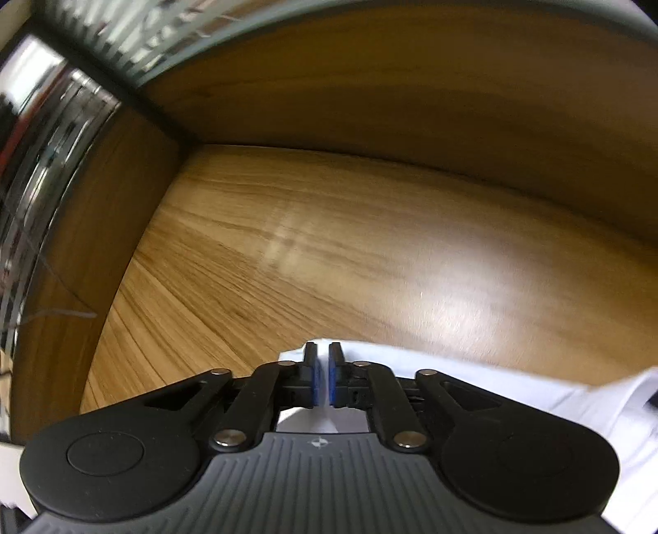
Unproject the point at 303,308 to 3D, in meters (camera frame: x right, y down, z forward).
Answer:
(-0.020, 0.018, 0.206)

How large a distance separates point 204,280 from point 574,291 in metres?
0.292

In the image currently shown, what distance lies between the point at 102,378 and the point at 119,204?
25.3 cm

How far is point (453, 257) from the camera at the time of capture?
17.0cm

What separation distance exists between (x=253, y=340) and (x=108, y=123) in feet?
1.162

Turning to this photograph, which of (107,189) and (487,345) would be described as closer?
(487,345)

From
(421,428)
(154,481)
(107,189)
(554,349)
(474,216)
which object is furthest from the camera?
(107,189)

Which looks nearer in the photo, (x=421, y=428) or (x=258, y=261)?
(x=421, y=428)

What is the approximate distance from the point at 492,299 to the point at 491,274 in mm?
15

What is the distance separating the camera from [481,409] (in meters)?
0.070

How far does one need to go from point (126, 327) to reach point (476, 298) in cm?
39.6

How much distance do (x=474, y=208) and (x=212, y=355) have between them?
0.735 feet

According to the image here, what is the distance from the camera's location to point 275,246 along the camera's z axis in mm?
240

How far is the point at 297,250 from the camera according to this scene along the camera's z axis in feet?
0.744

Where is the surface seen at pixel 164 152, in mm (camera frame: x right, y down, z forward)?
(-244, -189, 364)

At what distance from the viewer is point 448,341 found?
6.05 inches

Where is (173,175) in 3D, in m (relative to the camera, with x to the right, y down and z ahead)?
(-0.236, -0.159, 0.389)

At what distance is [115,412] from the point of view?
0.181ft

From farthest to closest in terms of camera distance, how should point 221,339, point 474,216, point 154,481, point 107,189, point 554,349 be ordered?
point 107,189 > point 221,339 > point 474,216 > point 554,349 > point 154,481

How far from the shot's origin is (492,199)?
16.7cm

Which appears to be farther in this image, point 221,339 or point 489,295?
point 221,339

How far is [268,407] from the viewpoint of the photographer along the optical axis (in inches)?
2.75

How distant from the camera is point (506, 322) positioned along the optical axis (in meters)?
0.143
